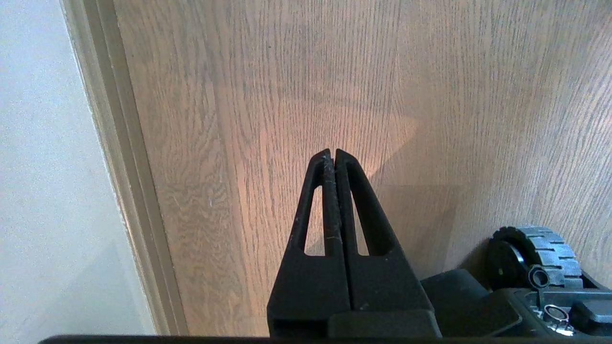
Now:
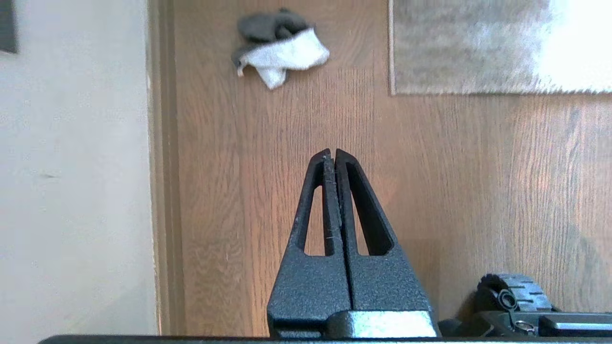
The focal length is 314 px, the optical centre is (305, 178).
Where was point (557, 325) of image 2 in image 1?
[597, 317]
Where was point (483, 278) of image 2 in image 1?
[502, 228]
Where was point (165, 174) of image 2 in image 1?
[115, 112]
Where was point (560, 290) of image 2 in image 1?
[583, 237]
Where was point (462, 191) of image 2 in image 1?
[500, 130]
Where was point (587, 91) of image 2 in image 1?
out of view
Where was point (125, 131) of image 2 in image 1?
[29, 61]
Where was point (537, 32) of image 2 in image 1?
out of view
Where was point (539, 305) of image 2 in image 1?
[568, 272]
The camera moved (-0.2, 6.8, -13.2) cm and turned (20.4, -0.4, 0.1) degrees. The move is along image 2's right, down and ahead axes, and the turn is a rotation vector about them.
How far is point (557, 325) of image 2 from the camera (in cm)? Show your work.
In image 1: (597, 317)
Lens distortion: small
Without the rotation = (597, 317) rotated by (-20.4, 0.4, -0.1) degrees = (684, 485)
Parallax in y = 485 - 325 = 160 px
Pixels from centre = 485 - 178 = 307 px
Depth = (focal length * move down - pixels from centre * move ahead) / parallax = (314 * 6.8 - 307 * (-13.2)) / 160 = (2135.2 - (-4052.4)) / 160 = 6187.6 / 160 = 38.7 cm
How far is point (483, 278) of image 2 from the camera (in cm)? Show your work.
In image 1: (502, 228)
Lens distortion: small
Without the rotation = (502, 228) rotated by (-20.4, 0.4, -0.1) degrees = (532, 355)
Parallax in y = 355 - 278 = 77 px
Pixels from centre = 355 - 178 = 177 px
Depth = (focal length * move down - pixels from centre * move ahead) / parallax = (314 * 6.8 - 177 * (-13.2)) / 77 = (2135.2 - (-2336.4)) / 77 = 4471.6 / 77 = 58.1 cm
